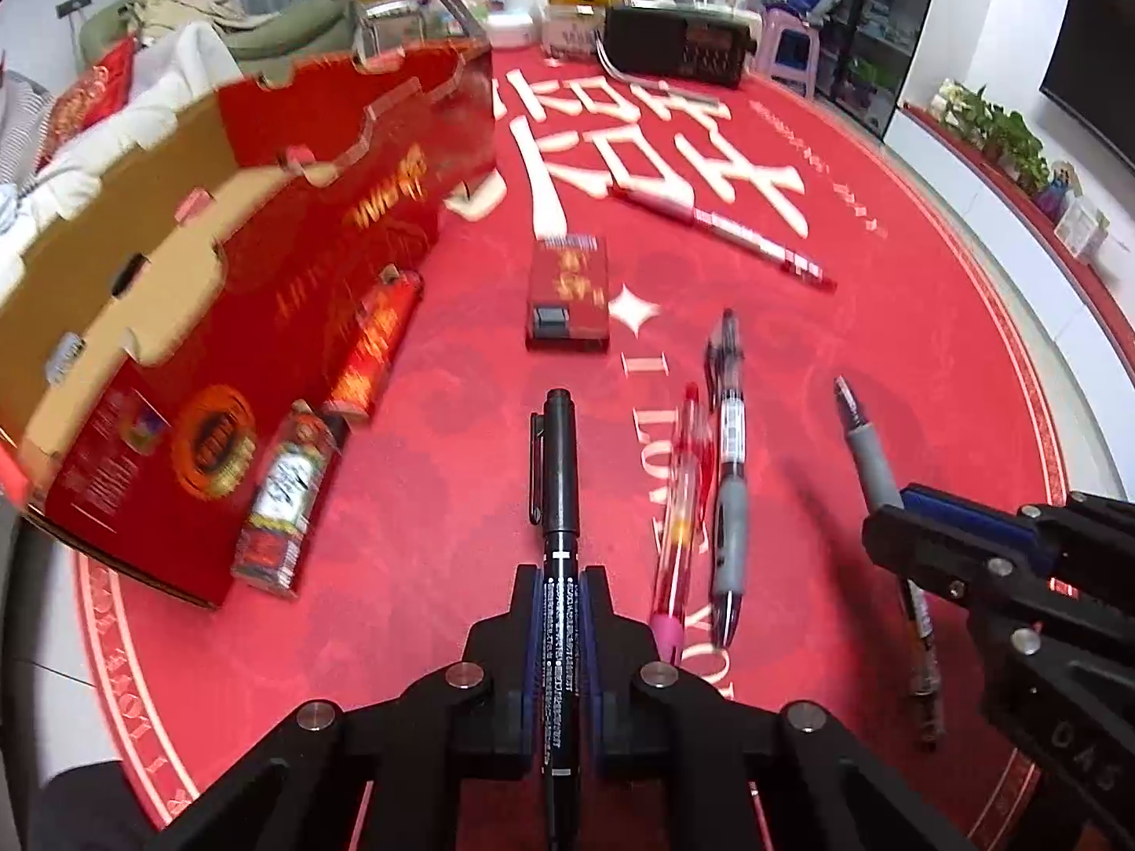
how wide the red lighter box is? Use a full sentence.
Side to side, the width of the red lighter box is about 3 centimeters.
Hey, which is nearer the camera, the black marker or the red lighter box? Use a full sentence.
In the comparison between the black marker and the red lighter box, the closer to the camera is the black marker.
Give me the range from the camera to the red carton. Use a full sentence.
Relative to the camera, the red carton sits at a depth of 13 centimeters.
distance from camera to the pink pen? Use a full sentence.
By my estimate, the pink pen is 15 centimeters from the camera.
